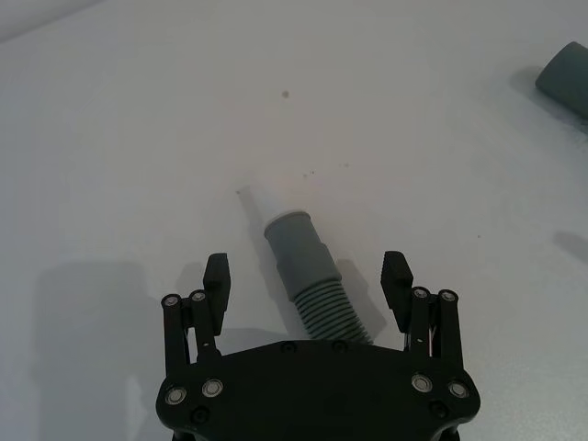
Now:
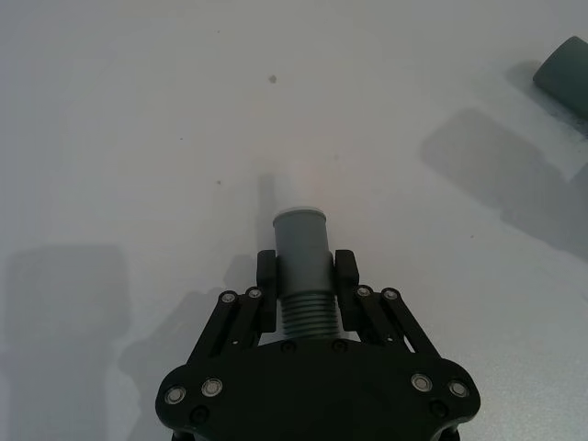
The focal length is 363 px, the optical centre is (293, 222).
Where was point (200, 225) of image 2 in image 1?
[222, 234]
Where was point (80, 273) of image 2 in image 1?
[116, 280]
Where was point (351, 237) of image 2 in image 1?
[361, 240]
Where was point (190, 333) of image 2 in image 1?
hidden
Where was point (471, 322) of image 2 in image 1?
[478, 317]
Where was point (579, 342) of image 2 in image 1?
[584, 333]
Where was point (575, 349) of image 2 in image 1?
[580, 340]
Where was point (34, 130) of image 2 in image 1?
[72, 153]
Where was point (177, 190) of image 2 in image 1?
[200, 203]
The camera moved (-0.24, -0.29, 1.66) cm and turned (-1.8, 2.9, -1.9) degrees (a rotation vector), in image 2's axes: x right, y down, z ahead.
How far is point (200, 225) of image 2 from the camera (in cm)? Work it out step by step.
Same point in image 1: (222, 234)
Lens distortion: small
With the camera's turn undone = (222, 234) rotated by (1.8, -2.9, 1.9) degrees = (203, 220)
Disparity in y = 220 − 225 = -5 px, too small to triangulate
Depth by eye ≈ 20.7 cm
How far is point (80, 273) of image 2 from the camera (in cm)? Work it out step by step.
Same point in image 1: (116, 280)
Lens distortion: small
With the camera's turn undone = (116, 280) rotated by (1.8, -2.9, 1.9) degrees = (92, 263)
Disparity in x = 92 − 80 = 12 px
Pixels from centre = 92 − 293 = -201 px
Depth = (focal length × move right − pixels from centre × move ahead) ÷ disparity = (363 × (-0.24) − (-201) × 1.66) ÷ 12 = (-87.12 − (-333.66)) ÷ 12 = 246.54 ÷ 12 = 20.5 cm
